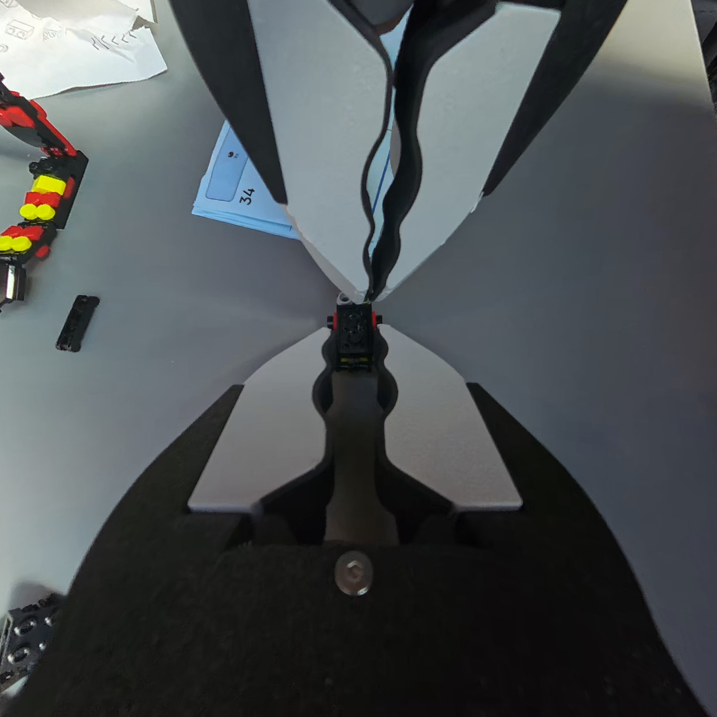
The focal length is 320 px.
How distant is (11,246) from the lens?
15.3 cm

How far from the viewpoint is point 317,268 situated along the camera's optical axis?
0.165 meters

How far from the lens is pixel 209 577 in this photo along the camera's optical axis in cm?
4.9

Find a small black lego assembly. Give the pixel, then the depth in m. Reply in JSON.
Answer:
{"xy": [353, 338], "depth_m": 0.141}

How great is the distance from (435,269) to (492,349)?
50mm

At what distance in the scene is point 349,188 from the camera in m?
0.087

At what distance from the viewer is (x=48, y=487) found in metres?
0.138

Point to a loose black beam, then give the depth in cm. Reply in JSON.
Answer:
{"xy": [77, 323], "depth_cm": 15.4}

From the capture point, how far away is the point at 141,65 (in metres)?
0.199

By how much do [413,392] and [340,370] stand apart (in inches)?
2.39

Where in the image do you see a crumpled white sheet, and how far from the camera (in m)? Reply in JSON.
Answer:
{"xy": [68, 25], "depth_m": 0.201}

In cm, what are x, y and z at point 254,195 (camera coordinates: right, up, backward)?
(-5.6, 8.8, -17.0)

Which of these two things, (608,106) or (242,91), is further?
(608,106)

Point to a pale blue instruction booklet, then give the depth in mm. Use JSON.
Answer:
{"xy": [232, 186], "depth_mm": 171}

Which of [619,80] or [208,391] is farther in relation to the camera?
[619,80]

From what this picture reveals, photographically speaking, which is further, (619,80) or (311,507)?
(619,80)

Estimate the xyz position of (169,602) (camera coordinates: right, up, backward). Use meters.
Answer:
(-0.027, -0.035, -0.046)

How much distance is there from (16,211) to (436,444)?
252 mm

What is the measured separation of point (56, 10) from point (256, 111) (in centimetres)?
27.7

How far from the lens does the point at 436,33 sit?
68 millimetres

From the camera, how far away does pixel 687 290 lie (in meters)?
0.159
